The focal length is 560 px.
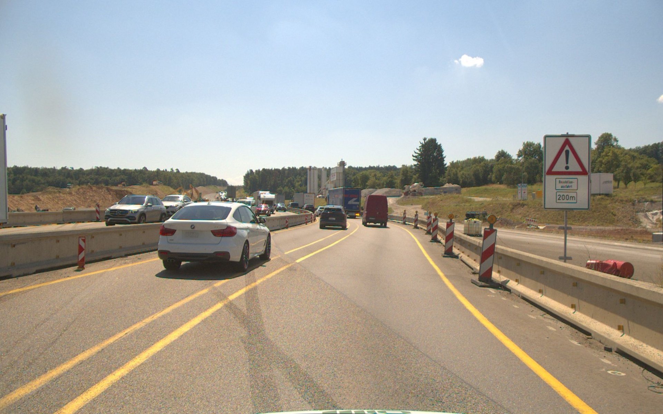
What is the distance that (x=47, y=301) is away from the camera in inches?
326

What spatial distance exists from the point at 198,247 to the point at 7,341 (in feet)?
16.1

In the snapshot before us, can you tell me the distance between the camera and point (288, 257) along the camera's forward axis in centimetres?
1598

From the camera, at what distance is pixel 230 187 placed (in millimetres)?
78609

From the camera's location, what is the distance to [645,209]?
7427cm

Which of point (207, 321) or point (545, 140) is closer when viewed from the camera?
point (207, 321)

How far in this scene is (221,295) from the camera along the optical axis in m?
9.14

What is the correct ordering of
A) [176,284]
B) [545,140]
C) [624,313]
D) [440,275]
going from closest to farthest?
[624,313] < [176,284] < [440,275] < [545,140]

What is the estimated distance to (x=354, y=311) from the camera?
26.4 ft

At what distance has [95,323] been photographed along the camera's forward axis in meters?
6.94

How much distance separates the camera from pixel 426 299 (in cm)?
945

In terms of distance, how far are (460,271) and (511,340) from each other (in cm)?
794

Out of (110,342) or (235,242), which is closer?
(110,342)

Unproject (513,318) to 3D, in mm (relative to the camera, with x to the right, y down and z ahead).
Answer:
(2577, 1602, 8137)

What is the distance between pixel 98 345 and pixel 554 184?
13176mm

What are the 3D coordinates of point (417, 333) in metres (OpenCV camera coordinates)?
(0.97, 1.50, 6.72)

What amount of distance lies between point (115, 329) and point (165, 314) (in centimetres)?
103

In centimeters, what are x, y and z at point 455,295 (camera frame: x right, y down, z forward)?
(216, 160, 1016)

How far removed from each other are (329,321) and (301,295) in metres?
2.09

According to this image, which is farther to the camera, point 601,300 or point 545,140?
point 545,140

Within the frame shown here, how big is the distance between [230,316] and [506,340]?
357 cm

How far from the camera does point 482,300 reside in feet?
31.8

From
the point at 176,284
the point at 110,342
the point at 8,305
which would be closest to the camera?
the point at 110,342
